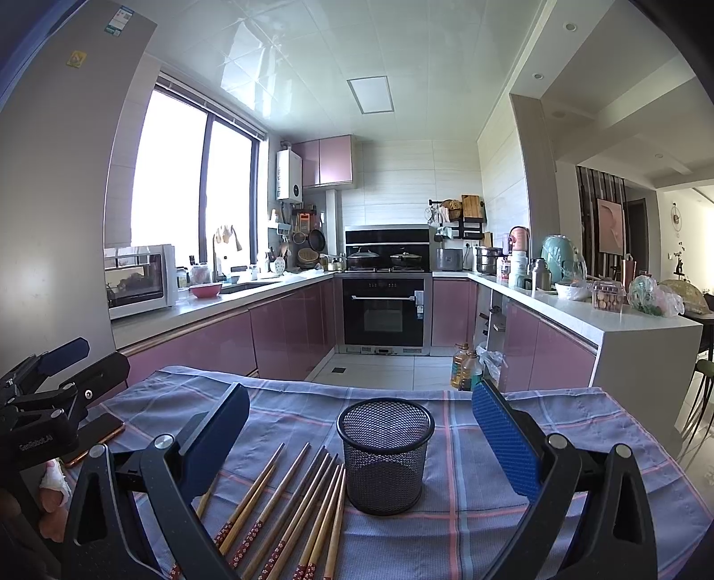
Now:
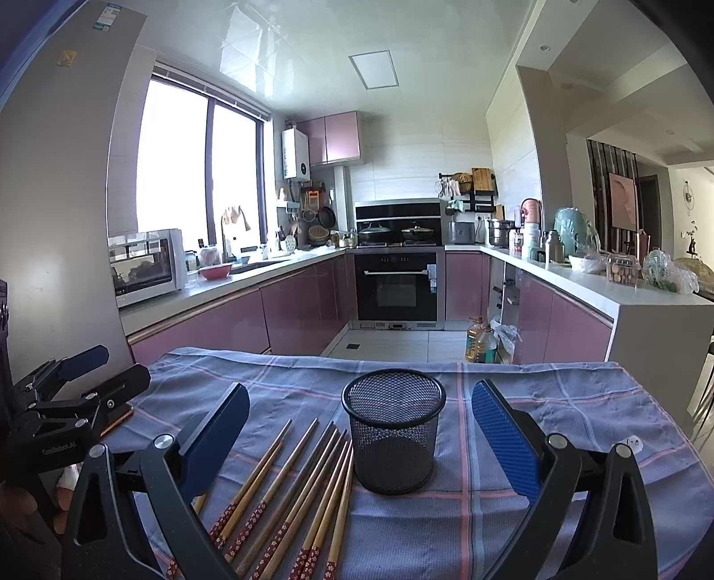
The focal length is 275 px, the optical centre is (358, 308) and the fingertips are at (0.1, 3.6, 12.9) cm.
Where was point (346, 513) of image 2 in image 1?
[339, 532]
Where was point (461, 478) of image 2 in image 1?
[448, 499]
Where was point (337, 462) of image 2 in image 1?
[329, 485]
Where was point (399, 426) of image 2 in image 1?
[390, 452]
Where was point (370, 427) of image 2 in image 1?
[363, 452]
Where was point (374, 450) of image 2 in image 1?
[366, 474]
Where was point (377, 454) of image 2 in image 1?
[369, 477]
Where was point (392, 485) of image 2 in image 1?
[383, 506]
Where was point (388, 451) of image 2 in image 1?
[379, 474]
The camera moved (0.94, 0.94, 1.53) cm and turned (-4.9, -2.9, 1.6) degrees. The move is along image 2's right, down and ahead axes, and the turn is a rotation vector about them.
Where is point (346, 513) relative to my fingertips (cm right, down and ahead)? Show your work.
In image 1: (339, 532)
Lens distortion: too large to triangulate
Estimated depth ≈ 19.3 cm
Right of the camera ≈ -1.1 cm
Down from the camera ≈ 18.2 cm
From the fingertips = (right, down, depth) - fingertips = (-1.1, 18.2, 19.3) - (0.1, 3.6, 12.9) = (-1.2, 14.6, 6.4) cm
Is that point where the fingertips would close? no
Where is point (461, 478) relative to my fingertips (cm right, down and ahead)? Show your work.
In image 1: (448, 499)
Lens distortion: too large to triangulate
Estimated depth ≈ 21.9 cm
Right of the camera ≈ 10.1 cm
Down from the camera ≈ 16.7 cm
From the fingertips = (right, down, depth) - fingertips = (10.1, 16.7, 21.9) - (0.1, 3.6, 12.9) = (10.0, 13.1, 9.0) cm
Is that point where the fingertips would close? no
